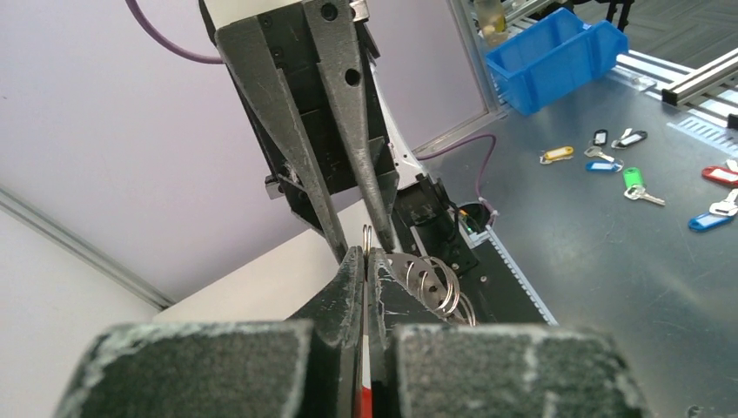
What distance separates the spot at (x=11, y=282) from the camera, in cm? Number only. 74.3
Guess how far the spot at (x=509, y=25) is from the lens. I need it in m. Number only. 1.149
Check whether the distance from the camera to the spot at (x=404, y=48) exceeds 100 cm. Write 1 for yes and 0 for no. 0
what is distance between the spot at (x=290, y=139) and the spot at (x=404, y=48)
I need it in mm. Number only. 701
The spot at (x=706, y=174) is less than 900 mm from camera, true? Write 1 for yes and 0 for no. 1
